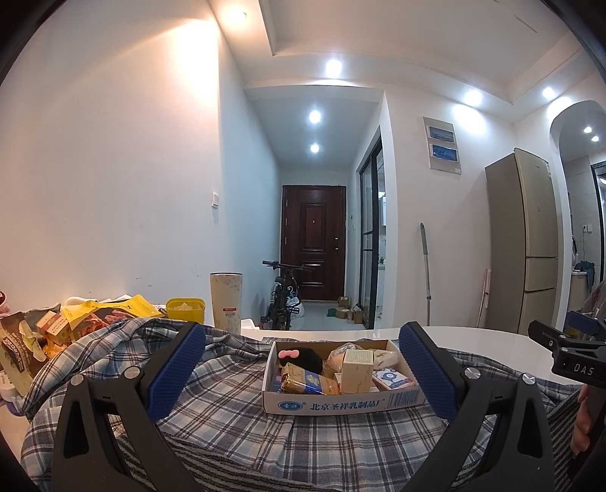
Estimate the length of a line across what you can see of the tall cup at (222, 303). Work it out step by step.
Physical span ~ 7.2 cm
Endpoints: (211, 303), (241, 303)
Span in pixels = 241 - 211 = 30 px
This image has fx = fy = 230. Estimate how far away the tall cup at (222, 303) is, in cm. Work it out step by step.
Distance from the camera = focal length * physical span / span in pixels = 230 * 7.2 / 30 = 55.2 cm
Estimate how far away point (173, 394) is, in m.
0.071
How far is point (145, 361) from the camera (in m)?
0.288
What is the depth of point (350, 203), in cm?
393.1
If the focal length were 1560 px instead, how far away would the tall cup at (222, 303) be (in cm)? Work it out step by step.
Distance from the camera = focal length * physical span / span in pixels = 1560 * 7.2 / 30 = 374.4 cm
